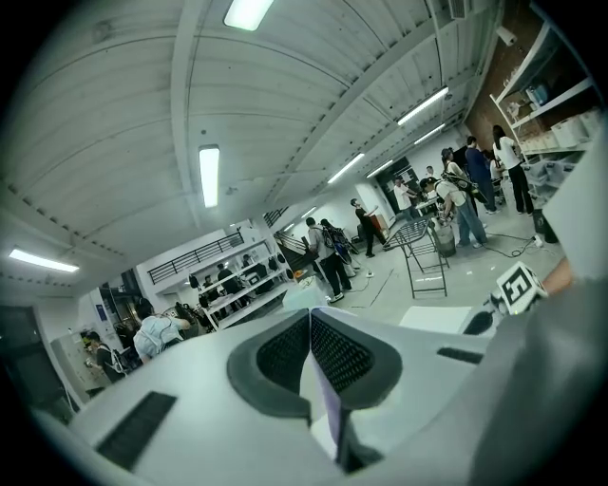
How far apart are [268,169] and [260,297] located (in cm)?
281.1

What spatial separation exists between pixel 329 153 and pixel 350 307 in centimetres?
319.8

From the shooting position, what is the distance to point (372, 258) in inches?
148.21

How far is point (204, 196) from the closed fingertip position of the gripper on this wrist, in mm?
2147

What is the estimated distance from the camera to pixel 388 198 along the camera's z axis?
18.167 ft

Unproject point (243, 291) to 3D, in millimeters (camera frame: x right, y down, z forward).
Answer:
(-1273, 1069, 2680)

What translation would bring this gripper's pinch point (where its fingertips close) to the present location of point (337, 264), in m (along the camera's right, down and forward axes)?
(0.624, 0.451, 2.719)

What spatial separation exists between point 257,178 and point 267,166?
0.398 metres

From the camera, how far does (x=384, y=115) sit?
2172 mm

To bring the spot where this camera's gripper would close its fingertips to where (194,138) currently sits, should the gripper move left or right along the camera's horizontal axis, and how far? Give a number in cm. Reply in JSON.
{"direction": "left", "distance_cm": 119.0}

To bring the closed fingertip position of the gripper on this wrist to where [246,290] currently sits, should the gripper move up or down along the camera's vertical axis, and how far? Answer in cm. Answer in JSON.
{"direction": "down", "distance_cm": 99.6}

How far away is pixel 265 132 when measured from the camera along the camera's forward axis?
160.3cm

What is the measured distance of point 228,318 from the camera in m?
2.603

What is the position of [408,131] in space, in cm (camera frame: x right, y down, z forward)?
(324.5, -342.7, 330.2)

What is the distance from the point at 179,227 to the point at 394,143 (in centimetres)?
664.1

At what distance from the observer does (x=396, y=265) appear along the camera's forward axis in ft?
8.856

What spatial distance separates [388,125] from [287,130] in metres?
2.664

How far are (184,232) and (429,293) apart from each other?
4.670 metres

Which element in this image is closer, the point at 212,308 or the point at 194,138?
the point at 194,138

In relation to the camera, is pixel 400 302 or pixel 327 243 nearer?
pixel 400 302

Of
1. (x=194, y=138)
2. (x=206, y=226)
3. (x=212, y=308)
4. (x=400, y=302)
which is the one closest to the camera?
(x=194, y=138)

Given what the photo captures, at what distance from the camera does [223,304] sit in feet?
7.889

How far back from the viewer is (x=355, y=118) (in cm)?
202.3

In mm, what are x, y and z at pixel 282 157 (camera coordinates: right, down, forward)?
(-427, -1486, 2356)

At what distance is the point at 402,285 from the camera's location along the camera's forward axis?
2008mm

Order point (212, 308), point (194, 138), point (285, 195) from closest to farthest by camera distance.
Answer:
1. point (194, 138)
2. point (212, 308)
3. point (285, 195)

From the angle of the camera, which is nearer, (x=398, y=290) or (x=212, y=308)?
(x=398, y=290)
